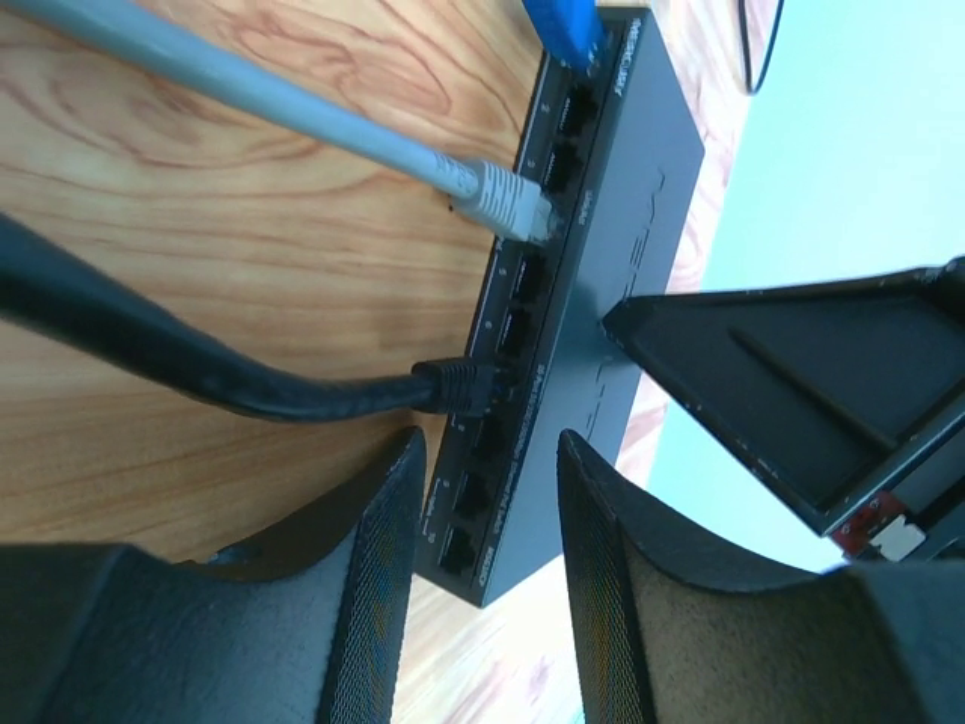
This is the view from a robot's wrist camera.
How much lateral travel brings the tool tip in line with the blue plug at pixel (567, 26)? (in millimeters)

Right: 17 millimeters.

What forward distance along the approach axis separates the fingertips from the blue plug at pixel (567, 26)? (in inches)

2.2 inches.

